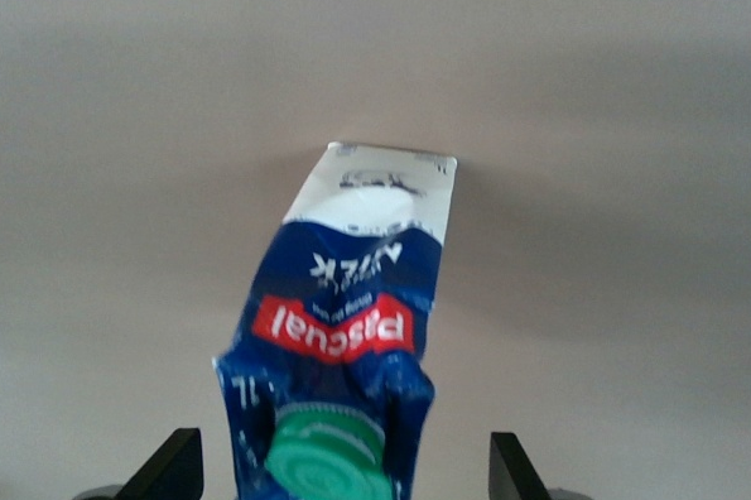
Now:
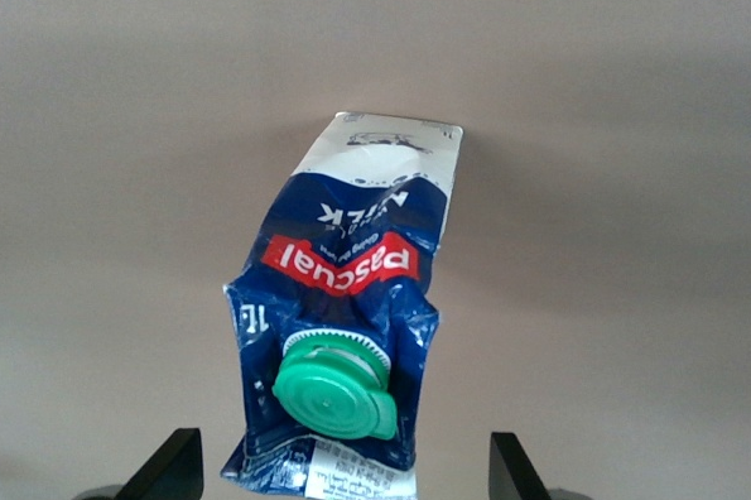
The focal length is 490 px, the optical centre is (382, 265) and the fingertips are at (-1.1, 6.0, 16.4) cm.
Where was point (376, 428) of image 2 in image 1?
out of view
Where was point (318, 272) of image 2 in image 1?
[311, 336]
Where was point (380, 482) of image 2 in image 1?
out of view
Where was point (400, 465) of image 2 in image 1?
out of view
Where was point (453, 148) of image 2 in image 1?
[447, 185]
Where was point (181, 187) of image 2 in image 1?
[171, 214]
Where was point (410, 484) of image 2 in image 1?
out of view
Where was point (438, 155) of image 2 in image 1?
[432, 197]
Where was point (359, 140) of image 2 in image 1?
[352, 181]
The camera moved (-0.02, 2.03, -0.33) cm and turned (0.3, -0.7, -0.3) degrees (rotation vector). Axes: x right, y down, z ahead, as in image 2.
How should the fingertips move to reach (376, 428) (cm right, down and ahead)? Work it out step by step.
In image 1: out of view, so can't triangulate
Depth by eye ≈ 13.5 cm
Right of the camera = (x - centre x) × depth / focal length = (376 - 382) × 13.5 / 490 = -0.2 cm
Down from the camera = (y - centre y) × depth / focal length = (428 - 265) × 13.5 / 490 = 4.5 cm
From the fingertips = (right, down, depth) - fingertips = (-0.2, 4.5, 13.5) - (-1.1, 6.0, 16.4) = (0.9, -1.5, -2.9) cm
Between the fingers? maybe
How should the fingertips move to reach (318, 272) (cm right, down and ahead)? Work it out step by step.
In image 1: (311, 336)
Lens distortion: small
Without the rotation = (311, 336) rotated by (-0.3, 0.7, 0.3) degrees = (317, 338)
Parallax in y = 338 - 272 = 66 px
Pixels from centre = 338 - 265 = 73 px
Depth = (focal length × move down - pixels from centre × move ahead) / parallax = (490 × 2.03 - 73 × (-0.33)) / 66 = (994.7 - (-24.09)) / 66 = 1018.79 / 66 = 15.4 cm
Right of the camera = (x - centre x) × depth / focal length = (318 - 382) × 15.4 / 490 = -2.0 cm
Down from the camera = (y - centre y) × depth / focal length = (272 - 265) × 15.4 / 490 = 0.2 cm
From the fingertips = (right, down, depth) - fingertips = (-2.0, 0.2, 15.4) - (-1.1, 6.0, 16.4) = (-0.9, -5.8, -1.0) cm
Between the fingers? no
